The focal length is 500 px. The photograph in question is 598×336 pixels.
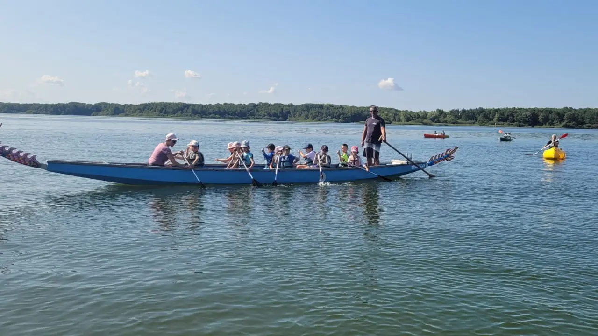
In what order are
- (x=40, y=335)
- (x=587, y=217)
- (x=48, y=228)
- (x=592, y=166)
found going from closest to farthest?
(x=40, y=335) < (x=48, y=228) < (x=587, y=217) < (x=592, y=166)

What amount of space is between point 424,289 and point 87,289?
17.9ft

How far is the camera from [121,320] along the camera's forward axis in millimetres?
6828

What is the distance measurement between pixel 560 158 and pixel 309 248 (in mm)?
31732

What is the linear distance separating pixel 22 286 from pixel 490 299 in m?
7.46

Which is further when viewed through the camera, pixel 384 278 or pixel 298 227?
pixel 298 227

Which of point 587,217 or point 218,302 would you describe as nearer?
point 218,302

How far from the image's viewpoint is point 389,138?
72312 millimetres

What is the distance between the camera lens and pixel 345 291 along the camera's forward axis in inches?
318

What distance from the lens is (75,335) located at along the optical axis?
251 inches

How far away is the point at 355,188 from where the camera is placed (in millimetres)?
20125

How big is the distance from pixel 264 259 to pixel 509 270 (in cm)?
466

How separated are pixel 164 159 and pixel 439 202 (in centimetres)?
992

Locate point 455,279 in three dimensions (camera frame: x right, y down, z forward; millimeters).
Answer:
(2763, 1972, 8727)

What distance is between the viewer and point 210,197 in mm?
17047

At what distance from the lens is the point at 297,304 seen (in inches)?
295

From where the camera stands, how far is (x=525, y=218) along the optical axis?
46.8 feet

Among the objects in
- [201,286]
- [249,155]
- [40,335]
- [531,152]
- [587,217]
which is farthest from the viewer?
[531,152]

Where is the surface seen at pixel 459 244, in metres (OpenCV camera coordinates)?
(3.62, 1.72, 11.13)

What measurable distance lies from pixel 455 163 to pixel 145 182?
75.2 ft

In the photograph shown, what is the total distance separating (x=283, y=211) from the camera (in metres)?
14.8

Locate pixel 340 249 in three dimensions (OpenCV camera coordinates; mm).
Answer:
(885, 1746, 10602)

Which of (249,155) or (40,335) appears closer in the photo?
(40,335)
